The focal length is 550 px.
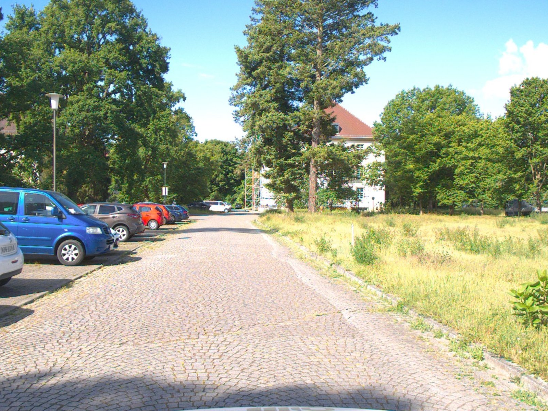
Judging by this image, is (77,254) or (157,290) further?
(77,254)

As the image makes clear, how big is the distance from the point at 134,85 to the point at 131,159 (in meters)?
8.62

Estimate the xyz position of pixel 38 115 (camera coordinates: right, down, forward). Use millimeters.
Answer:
(-26607, -9673, 61824)

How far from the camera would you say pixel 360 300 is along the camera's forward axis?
922 cm

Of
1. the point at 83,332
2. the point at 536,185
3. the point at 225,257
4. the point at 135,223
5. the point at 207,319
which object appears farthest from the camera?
the point at 536,185

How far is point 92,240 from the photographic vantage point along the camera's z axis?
47.5 feet

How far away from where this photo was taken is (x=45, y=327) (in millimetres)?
7130

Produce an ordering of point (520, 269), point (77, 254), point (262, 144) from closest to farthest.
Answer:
point (520, 269), point (77, 254), point (262, 144)

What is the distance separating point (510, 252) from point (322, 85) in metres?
37.6

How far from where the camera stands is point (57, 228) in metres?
14.4

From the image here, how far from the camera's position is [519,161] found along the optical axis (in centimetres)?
4708

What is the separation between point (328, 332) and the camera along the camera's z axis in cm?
681

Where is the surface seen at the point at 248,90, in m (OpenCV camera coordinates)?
(-2.73, -11.83, 59.50)

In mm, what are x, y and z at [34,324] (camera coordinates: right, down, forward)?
(-3228, 1524, 7397)

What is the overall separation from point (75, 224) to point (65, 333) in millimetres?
8334

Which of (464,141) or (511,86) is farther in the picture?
(464,141)

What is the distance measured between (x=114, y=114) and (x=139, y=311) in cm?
5389

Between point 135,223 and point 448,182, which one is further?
point 448,182

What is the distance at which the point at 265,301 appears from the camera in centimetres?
869

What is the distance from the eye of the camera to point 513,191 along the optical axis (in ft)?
177

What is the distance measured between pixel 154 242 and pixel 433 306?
17339 mm

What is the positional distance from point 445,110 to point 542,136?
62.0ft

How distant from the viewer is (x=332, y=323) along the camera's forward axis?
7.37m
